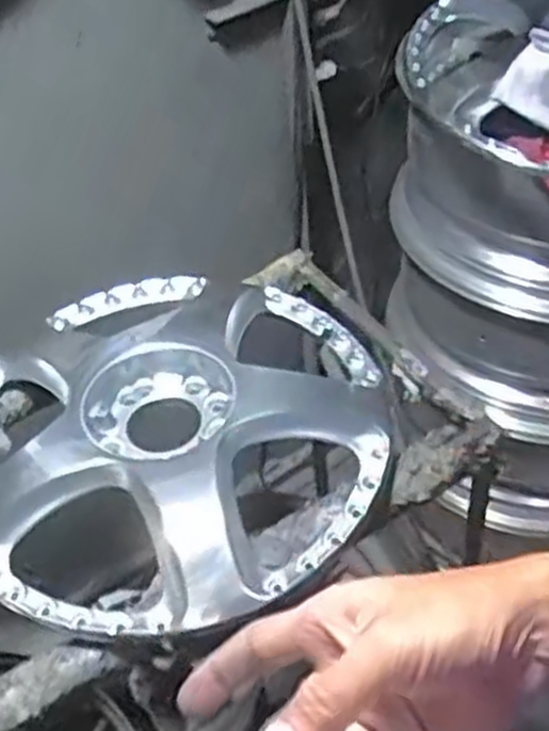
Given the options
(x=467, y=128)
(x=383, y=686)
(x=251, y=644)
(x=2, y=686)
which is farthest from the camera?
(x=467, y=128)

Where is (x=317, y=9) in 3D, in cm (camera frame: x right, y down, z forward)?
(5.6, -46.7, 108.6)

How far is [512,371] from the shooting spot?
1.112 m

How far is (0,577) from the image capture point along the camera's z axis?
0.707 m

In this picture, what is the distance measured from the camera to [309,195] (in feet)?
3.890

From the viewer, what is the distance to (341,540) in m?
0.708

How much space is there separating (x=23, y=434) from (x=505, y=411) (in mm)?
638

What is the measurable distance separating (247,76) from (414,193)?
0.851 feet

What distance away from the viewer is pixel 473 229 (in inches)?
39.94

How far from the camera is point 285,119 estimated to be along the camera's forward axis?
1118mm

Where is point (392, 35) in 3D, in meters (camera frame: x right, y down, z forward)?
(0.165, -0.460, 1.163)

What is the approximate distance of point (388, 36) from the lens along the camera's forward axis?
116.3 centimetres

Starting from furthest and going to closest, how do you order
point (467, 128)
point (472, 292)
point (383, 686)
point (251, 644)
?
point (472, 292)
point (467, 128)
point (251, 644)
point (383, 686)

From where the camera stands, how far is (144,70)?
100.7cm

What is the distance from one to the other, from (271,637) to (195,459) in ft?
1.216

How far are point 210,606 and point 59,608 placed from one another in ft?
0.415

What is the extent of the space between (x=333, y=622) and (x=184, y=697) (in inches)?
3.73

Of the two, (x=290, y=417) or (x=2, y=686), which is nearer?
(x=2, y=686)

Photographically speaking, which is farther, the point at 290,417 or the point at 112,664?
the point at 290,417

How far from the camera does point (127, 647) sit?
2.200 ft

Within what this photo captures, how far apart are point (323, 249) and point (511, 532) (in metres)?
0.505

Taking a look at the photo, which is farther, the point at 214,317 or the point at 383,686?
the point at 214,317

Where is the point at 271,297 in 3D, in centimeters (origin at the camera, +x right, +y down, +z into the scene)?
(-0.4, -7.4, 91.0)
